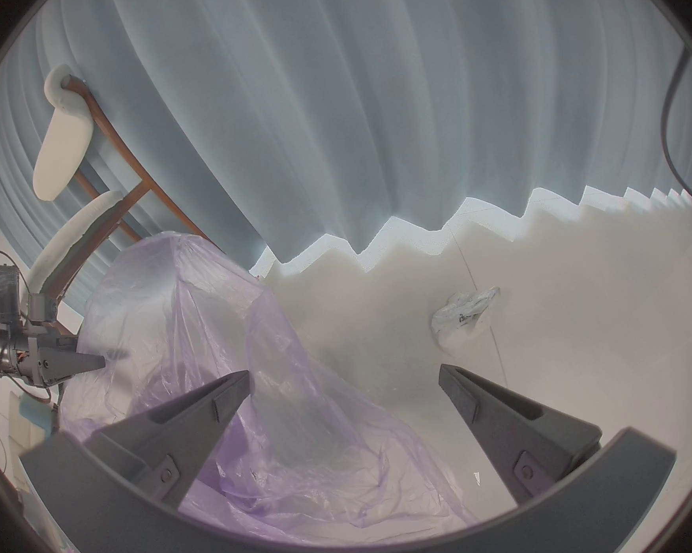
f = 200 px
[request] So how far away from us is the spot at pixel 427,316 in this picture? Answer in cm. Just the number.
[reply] 34.5
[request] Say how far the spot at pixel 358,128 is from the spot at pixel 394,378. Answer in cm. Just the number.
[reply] 44.4
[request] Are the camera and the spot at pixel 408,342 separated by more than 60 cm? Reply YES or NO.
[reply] NO
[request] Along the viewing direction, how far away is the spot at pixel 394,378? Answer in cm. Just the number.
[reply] 30.2
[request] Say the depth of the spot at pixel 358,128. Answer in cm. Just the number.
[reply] 32.6
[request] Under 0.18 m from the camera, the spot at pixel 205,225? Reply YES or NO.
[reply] NO
